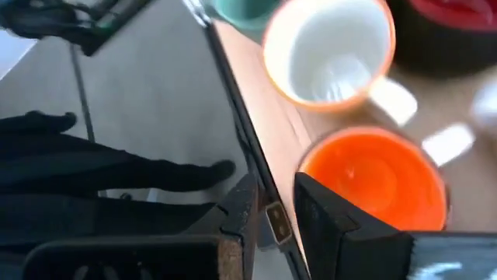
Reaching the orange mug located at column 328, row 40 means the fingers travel 46 mm to the right, 60 mm up and 109 mm forward.
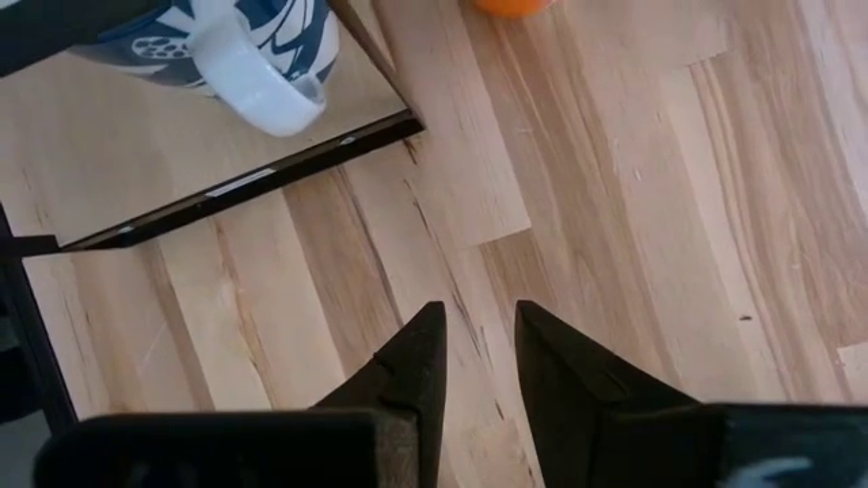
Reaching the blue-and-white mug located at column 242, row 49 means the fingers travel 64 mm to the left, 64 mm up and 30 mm forward.
